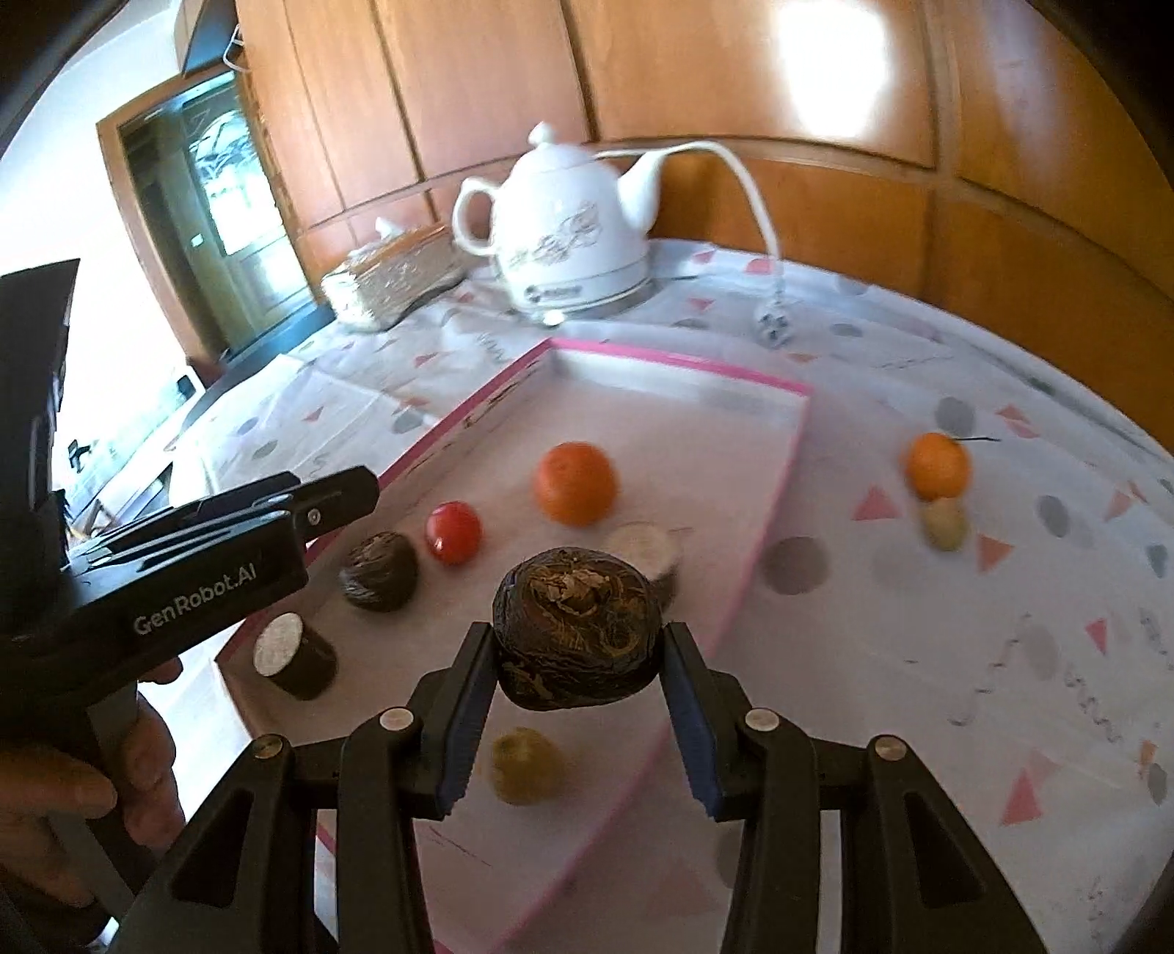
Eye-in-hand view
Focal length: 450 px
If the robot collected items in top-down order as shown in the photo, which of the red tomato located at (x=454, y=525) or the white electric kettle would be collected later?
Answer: The red tomato.
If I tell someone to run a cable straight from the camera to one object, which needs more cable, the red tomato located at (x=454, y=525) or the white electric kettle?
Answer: The white electric kettle.
